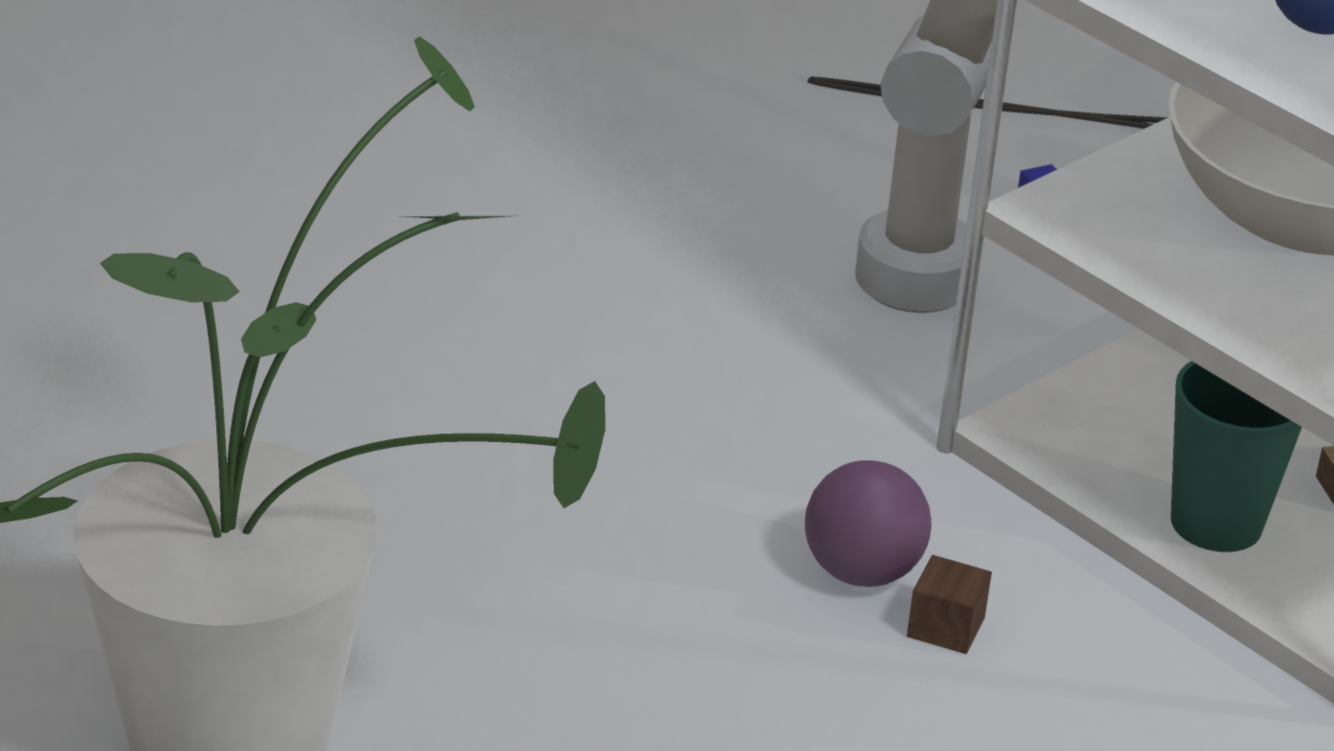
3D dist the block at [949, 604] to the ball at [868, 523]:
0.06 m
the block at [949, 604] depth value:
1.68 m
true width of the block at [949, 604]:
0.04 m
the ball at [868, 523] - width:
0.07 m
